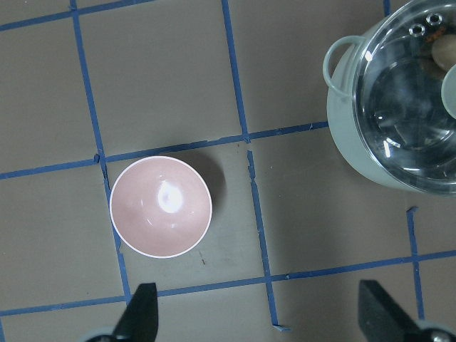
Needed: the hand-frame displacement taking the fingertips to the brown egg seen at (444, 46). Answer: Right: 0.241 m, up: 0.181 m, forward: 0.247 m
Which direction and how far sideways to align the fingertips with the pink bowl seen at (160, 203)? Answer: Left: 0.126 m
How far does the camera sit from the pink bowl seen at (160, 203)? Answer: 0.537 m
